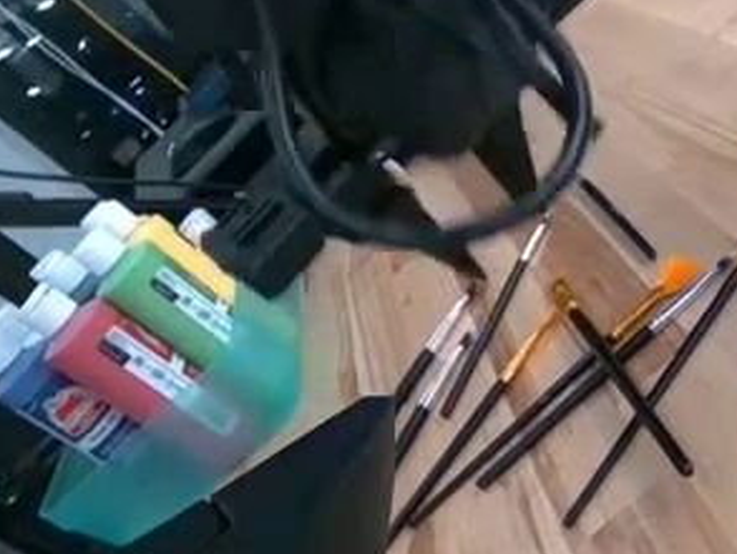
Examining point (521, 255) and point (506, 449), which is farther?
point (521, 255)

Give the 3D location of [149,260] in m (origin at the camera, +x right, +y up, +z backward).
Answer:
(-0.139, 0.011, -0.566)

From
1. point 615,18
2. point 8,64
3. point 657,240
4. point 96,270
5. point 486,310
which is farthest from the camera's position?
point 8,64

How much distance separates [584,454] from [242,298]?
1.126ft

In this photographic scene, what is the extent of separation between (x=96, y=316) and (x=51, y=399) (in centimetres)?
6.9

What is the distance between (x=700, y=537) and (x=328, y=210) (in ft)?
0.564

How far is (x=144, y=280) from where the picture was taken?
55.8 centimetres

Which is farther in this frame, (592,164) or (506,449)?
(592,164)

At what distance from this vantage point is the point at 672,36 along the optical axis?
0.524 metres

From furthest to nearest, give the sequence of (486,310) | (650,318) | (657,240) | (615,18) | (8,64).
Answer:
(8,64)
(615,18)
(486,310)
(657,240)
(650,318)

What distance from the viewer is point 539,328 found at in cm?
40.7

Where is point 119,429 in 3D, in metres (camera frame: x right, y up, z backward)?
(-0.160, -0.100, -0.570)

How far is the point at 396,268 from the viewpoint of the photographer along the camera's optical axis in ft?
1.989

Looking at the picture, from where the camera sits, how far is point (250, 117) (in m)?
1.155

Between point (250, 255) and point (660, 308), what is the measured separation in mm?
403

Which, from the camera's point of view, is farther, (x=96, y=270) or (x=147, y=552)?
(x=96, y=270)

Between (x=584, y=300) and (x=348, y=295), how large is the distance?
0.268m

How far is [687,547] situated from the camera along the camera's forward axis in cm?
26.1

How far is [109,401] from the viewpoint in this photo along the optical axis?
0.554m

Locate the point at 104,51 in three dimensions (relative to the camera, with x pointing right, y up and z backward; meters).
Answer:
(-1.112, 0.972, -3.758)

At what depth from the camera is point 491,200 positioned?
0.561 metres

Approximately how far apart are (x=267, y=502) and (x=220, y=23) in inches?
6.93

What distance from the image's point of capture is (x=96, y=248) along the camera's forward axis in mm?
561
